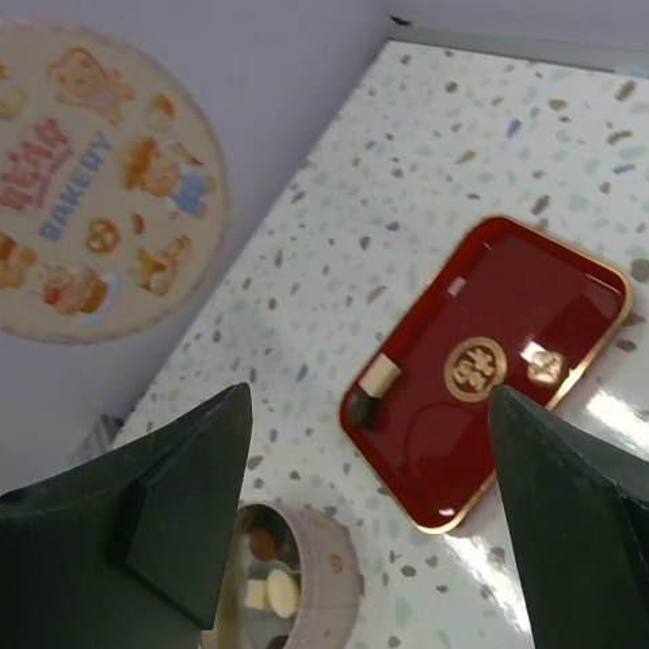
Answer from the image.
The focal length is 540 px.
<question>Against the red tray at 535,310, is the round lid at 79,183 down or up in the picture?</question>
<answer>up</answer>
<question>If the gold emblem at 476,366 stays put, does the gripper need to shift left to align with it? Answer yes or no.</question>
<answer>no</answer>
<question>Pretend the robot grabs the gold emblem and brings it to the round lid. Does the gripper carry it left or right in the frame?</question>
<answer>left</answer>
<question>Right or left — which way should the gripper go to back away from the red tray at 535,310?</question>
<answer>left</answer>
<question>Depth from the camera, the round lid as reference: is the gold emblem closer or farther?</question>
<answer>farther</answer>
